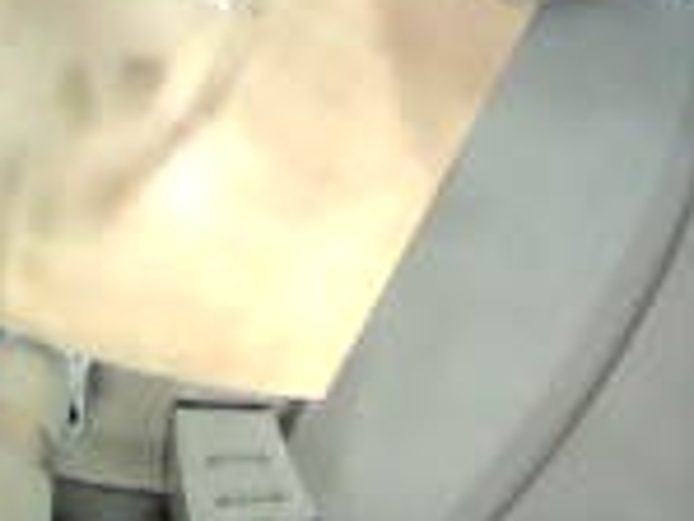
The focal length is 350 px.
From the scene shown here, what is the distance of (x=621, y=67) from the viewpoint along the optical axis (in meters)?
0.60

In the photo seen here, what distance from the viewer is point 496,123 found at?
88.9cm

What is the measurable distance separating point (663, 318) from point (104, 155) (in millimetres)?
813

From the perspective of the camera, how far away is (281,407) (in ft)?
4.54

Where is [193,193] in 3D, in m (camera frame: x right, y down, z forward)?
(-0.134, -0.056, 0.291)

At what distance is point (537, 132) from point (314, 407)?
117.0 cm

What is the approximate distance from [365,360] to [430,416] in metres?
0.30

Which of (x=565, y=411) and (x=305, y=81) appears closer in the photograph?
(x=305, y=81)

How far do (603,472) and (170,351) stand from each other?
0.73 m

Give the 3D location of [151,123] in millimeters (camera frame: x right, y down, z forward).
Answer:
(-161, -107, 254)

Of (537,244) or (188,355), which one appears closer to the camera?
(188,355)

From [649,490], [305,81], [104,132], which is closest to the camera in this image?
[104,132]

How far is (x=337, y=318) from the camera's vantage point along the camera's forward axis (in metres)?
0.41

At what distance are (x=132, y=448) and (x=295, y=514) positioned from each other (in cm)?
75.0

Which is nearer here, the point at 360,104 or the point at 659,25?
the point at 360,104

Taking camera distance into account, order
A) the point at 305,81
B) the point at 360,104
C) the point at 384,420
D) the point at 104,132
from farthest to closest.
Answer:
the point at 384,420 → the point at 360,104 → the point at 305,81 → the point at 104,132

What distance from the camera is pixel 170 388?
3.836ft

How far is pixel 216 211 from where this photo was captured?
0.30 m

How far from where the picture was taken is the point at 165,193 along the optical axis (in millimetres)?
281

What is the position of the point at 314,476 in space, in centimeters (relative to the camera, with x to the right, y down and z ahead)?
(-13.7, 78.4, 116.5)

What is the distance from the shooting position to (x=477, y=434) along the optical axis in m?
0.72

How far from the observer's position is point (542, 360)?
2.127ft

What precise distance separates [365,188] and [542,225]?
1.834 feet
